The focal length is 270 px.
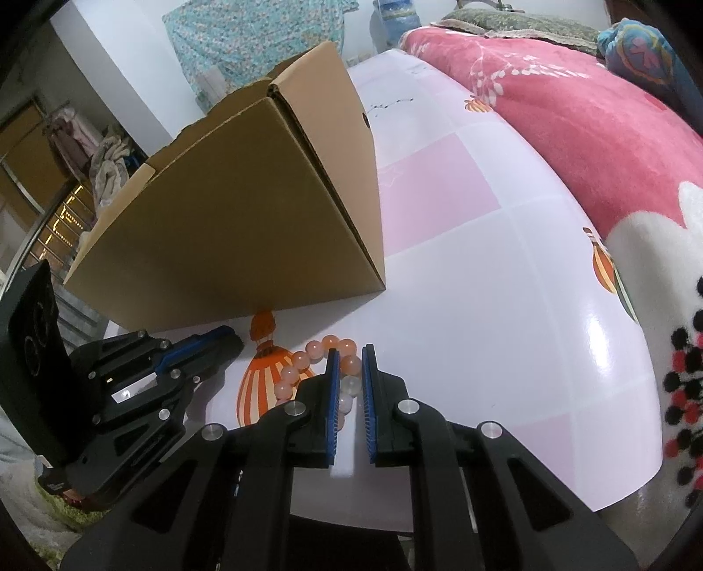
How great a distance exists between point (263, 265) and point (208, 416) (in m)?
0.113

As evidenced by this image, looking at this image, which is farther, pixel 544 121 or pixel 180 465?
pixel 544 121

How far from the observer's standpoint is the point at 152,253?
0.379 feet

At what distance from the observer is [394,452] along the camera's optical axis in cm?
6.3

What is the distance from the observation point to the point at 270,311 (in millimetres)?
174

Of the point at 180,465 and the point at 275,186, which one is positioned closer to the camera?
the point at 180,465

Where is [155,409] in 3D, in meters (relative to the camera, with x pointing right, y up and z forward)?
(-0.103, -0.064, 0.107)

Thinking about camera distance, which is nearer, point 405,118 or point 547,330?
point 547,330

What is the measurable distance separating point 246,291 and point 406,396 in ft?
0.358

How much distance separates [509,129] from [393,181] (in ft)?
0.360

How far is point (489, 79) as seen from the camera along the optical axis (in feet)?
0.675

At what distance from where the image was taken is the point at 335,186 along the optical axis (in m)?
0.096

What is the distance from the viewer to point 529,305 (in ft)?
0.326

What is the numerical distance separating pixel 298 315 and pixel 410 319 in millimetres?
69

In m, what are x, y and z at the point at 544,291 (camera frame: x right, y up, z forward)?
(0.086, -0.001, 0.096)

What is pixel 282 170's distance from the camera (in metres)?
0.083

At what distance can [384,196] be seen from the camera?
187 millimetres
